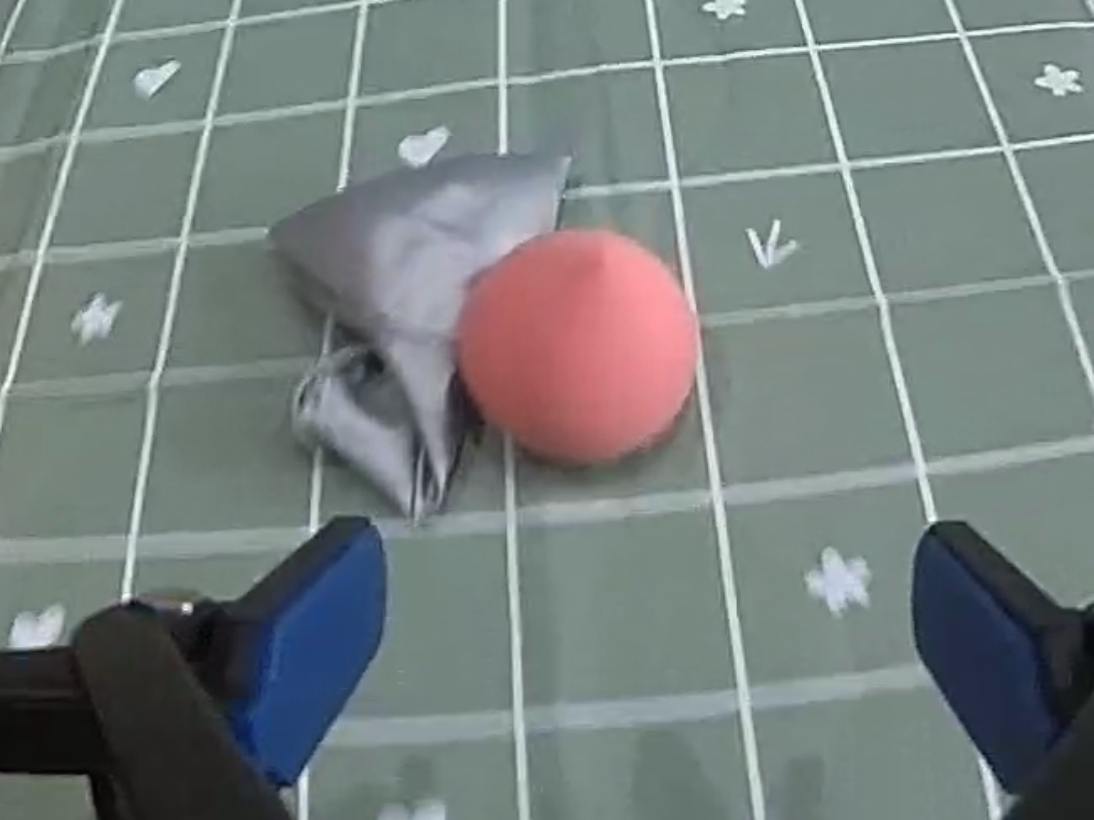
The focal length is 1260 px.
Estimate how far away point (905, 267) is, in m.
0.307
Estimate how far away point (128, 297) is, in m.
0.319
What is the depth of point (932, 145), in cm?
33.3
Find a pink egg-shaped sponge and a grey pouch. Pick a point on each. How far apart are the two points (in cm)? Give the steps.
Pink egg-shaped sponge: at (574, 337), depth ≈ 25.7 cm
Grey pouch: at (388, 255), depth ≈ 29.2 cm
Difference across the image ≈ 4.9 cm
Depth difference = 29.2 - 25.7 = 3.5 cm
Distance = √(difference across the image² + depth difference²) = √(4.9² + 3.5²) = 6.0 cm
